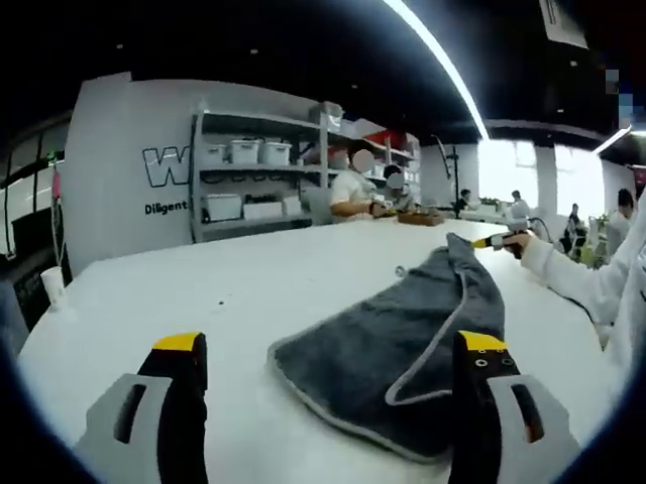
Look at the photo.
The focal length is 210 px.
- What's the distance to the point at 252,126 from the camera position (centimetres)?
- 216.6 centimetres from the camera.
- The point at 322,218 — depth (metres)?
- It's roughly 1.758 metres from the lens.
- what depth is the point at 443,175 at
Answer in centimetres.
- I'd estimate 496.4 centimetres.
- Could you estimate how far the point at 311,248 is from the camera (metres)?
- Somewhere near 0.709 metres.
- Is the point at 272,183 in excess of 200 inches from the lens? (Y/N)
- N
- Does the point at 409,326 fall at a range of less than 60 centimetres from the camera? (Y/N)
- Y
